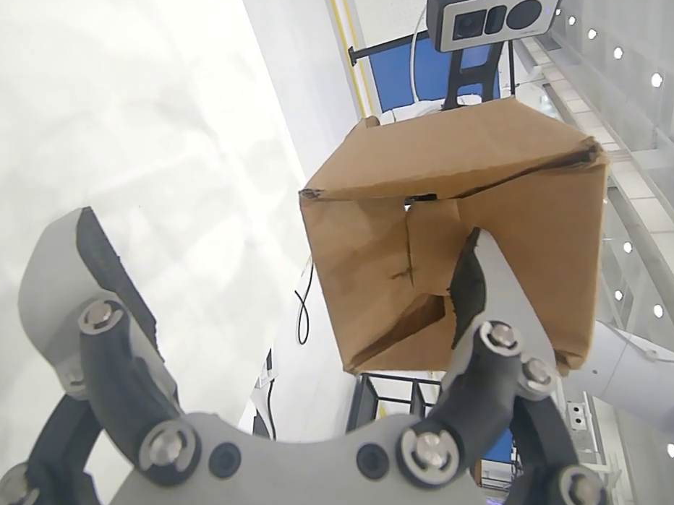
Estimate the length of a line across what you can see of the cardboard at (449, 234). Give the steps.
Physical span: about 8.5 cm
Edge pixels: (307, 235), (600, 234)
Apparent span = sqrt((600 - 307)^2 + (235 - 234)^2) = 293 px
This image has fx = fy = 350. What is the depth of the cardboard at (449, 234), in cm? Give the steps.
Distance from the camera = focal length * physical span / apparent span = 350 * 8.5 / 293 = 10.2 cm
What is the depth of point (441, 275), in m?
0.125
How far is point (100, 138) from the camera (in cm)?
26.8
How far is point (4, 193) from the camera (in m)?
0.206
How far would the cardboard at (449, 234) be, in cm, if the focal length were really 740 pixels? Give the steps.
Distance from the camera = focal length * physical span / apparent span = 740 * 8.5 / 293 = 21.5 cm
